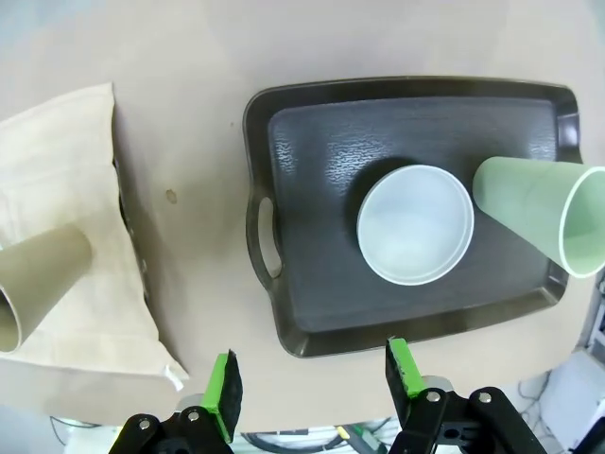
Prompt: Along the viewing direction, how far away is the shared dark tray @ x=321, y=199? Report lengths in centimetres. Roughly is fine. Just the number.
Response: 34

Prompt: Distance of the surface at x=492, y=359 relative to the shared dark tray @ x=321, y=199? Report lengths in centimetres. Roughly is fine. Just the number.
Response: 35

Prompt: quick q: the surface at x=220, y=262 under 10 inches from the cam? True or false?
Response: false

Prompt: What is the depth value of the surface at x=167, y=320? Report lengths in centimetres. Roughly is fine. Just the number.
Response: 39

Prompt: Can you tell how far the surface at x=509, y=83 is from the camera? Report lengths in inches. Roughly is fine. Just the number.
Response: 11

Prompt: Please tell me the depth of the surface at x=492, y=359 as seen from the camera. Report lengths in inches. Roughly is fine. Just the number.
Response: 17

